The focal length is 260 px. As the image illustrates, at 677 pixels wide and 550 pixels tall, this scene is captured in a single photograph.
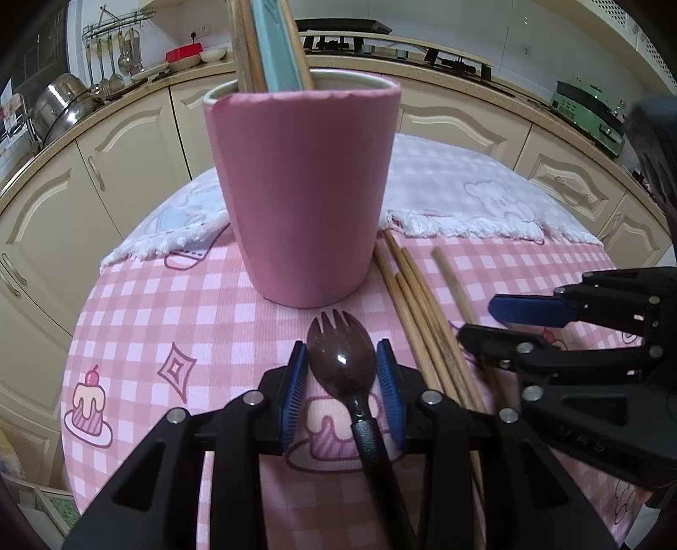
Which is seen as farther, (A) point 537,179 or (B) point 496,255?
(A) point 537,179

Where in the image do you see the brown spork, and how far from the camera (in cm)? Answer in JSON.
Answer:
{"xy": [344, 364], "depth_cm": 11.3}

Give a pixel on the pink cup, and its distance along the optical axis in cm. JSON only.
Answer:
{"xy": [305, 191], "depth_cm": 8.5}

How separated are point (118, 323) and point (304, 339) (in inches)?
5.08

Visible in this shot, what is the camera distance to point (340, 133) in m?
0.070

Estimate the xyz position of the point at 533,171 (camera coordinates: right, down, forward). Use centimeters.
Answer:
(53.5, -30.9, 52.7)

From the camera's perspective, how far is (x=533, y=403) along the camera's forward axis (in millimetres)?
62

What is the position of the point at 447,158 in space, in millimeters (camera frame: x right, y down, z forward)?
(129, -152, 271)

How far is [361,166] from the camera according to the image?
0.085m

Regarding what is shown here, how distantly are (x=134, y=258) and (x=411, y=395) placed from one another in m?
0.210

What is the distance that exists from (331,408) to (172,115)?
1.152m

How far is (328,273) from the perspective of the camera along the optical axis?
125 mm

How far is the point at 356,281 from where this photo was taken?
147 millimetres

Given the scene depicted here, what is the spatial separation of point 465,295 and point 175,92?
3.715 feet

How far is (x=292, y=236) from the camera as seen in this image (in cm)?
10.2

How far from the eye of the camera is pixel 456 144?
0.572m

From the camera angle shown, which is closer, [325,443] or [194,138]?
[325,443]

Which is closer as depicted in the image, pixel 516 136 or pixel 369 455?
pixel 369 455

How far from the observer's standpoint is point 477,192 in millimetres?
231
